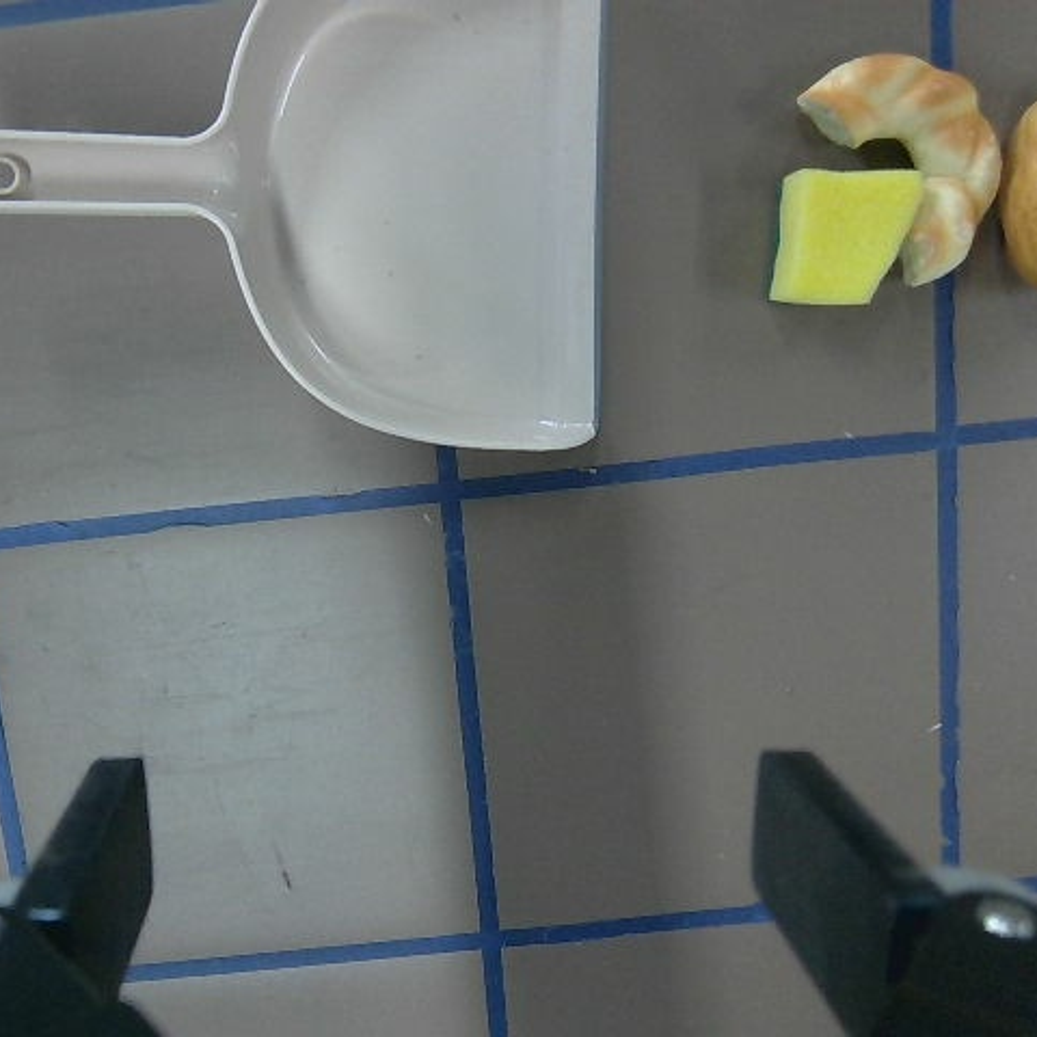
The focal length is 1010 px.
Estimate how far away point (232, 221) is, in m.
0.418
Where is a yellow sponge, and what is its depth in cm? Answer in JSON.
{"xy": [843, 221], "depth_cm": 44.1}
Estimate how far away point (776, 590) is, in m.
0.494
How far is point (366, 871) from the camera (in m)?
0.518
